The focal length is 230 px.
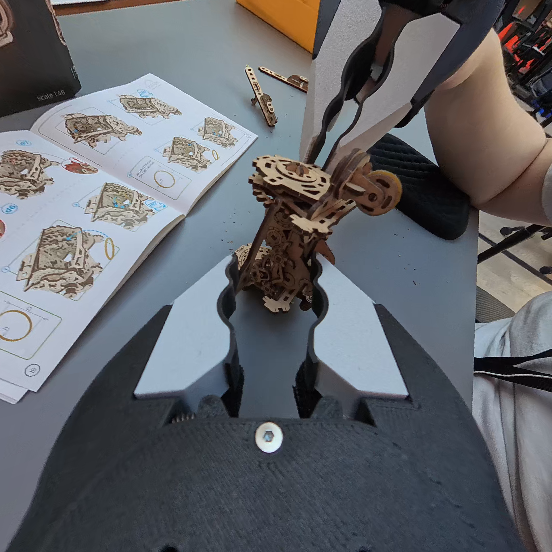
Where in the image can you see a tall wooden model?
(286, 215)

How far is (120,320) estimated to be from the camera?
153mm

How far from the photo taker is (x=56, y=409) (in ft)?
0.41

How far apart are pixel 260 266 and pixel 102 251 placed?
10.6cm

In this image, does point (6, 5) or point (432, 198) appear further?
point (432, 198)

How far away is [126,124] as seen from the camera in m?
0.22

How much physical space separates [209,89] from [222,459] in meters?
0.37

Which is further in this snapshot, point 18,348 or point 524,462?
point 524,462

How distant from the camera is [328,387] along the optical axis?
7.0 centimetres

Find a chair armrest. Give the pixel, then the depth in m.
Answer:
(418, 185), 0.307 m

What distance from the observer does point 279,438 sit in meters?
0.05

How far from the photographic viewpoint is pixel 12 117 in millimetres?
192

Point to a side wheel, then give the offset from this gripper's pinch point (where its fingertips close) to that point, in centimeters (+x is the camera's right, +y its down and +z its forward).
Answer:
(377, 191), offset (5.0, -2.6, -4.2)

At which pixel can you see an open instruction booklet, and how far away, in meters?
[104,194], 0.174 meters

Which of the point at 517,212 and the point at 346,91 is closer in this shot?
the point at 346,91

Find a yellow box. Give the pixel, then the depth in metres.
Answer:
(283, 21), 0.414 metres

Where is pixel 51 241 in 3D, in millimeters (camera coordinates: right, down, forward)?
(-146, -23, 150)

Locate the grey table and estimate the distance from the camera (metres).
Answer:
[167, 53], 0.296 metres

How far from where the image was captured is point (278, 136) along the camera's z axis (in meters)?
0.29

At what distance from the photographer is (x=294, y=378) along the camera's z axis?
0.559 ft

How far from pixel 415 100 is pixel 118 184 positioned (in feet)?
0.71

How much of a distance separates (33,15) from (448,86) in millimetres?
315

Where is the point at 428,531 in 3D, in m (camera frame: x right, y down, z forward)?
(0.025, 0.042, 0.038)
